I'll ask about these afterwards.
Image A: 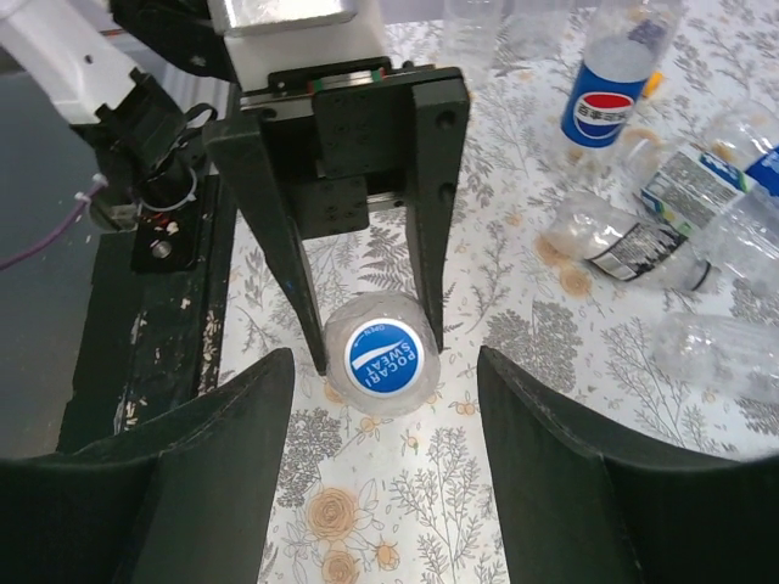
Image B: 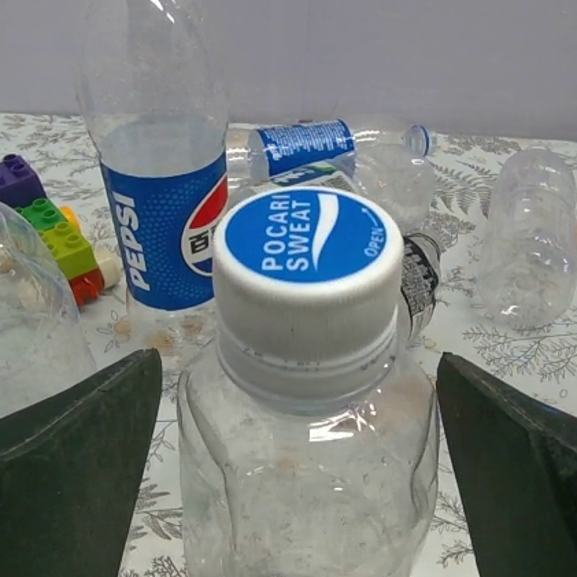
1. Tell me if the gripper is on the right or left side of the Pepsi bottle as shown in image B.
right
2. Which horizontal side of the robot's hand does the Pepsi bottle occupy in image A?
right
